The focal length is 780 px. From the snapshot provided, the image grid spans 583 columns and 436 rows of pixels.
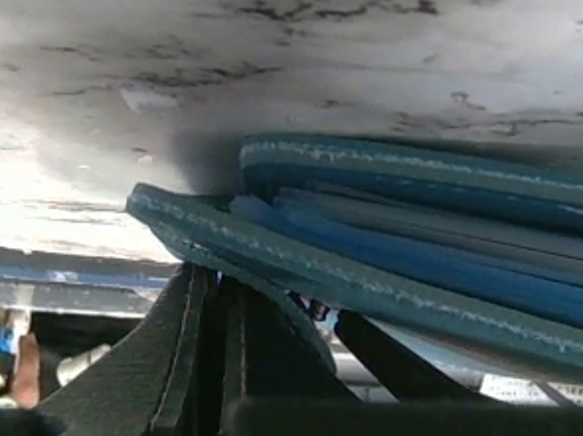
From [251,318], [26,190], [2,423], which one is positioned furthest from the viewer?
[26,190]

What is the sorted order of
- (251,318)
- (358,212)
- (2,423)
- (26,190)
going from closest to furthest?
1. (2,423)
2. (358,212)
3. (251,318)
4. (26,190)

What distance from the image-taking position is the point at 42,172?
0.385ft

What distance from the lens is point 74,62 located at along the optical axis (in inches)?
2.40

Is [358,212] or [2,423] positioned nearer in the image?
[2,423]

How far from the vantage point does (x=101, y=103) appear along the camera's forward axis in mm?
74

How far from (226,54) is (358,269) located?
3.5 centimetres

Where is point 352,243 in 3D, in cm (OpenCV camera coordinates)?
(0.7, 0.3, 8.6)

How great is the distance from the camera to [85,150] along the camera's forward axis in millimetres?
97

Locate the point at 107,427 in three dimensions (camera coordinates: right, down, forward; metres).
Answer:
(-0.017, 0.019, 0.071)

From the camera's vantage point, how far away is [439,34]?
0.165 ft

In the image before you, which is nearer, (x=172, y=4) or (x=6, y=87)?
(x=172, y=4)

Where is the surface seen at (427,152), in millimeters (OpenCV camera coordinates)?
(14, -7, 79)

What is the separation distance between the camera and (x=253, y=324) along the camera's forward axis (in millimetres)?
106

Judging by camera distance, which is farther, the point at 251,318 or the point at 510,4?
the point at 251,318

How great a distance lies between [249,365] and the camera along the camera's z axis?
9.2 cm

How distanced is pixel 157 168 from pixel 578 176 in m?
0.055

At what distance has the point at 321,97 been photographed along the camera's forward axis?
6.6 centimetres

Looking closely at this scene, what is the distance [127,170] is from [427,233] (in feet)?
0.152

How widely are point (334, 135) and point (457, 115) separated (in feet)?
0.047

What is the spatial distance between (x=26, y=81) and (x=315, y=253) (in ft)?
0.116

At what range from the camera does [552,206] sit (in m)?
0.082
